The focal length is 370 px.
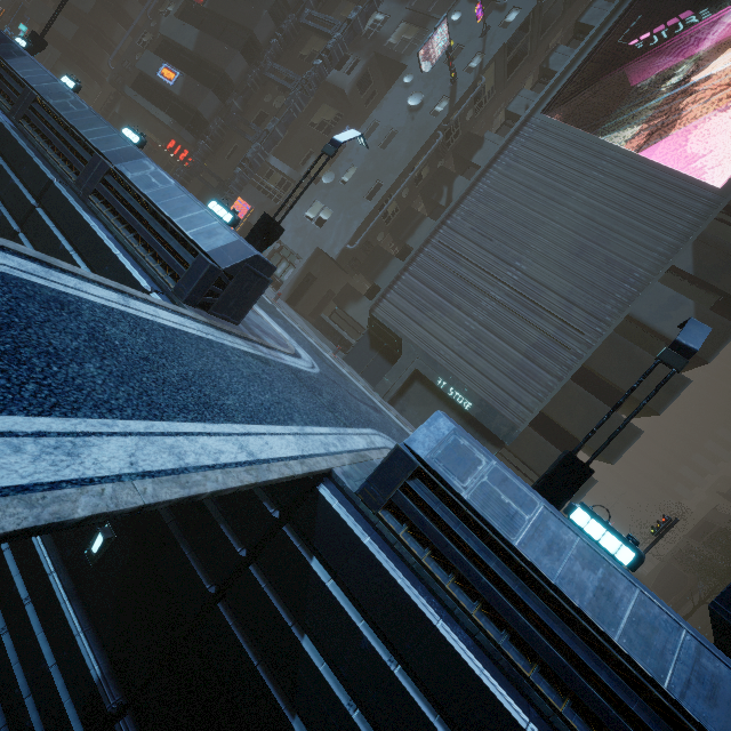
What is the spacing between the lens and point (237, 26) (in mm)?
24422

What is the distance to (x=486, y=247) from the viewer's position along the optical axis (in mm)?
17250

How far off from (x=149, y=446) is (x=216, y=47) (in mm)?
31112

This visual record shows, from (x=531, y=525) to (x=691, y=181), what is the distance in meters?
17.2

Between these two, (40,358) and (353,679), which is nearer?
(40,358)

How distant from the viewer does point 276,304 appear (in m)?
20.0

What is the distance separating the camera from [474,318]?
16.9 metres

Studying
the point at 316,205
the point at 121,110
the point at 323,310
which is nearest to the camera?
the point at 316,205

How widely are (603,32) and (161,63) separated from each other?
91.8ft

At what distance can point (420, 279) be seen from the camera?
18.1 m

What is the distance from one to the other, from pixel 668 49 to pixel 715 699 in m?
39.9

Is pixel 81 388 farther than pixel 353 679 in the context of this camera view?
No

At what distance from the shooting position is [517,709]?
477cm

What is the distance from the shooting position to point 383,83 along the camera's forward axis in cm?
2566

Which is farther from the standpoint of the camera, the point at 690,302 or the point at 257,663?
the point at 690,302

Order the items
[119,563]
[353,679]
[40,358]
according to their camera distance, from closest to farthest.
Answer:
1. [40,358]
2. [353,679]
3. [119,563]

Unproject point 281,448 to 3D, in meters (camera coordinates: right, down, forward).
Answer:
(-1.36, 1.34, 5.92)

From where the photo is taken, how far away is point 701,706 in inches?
181

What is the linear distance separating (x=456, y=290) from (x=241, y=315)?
1075 cm

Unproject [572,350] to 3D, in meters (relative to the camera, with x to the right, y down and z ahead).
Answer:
(8.64, -0.64, 15.23)

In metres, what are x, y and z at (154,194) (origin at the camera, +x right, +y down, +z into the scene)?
(-5.75, -4.66, 9.98)

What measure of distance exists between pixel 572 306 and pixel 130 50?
131 ft

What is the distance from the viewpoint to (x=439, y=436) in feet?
21.3
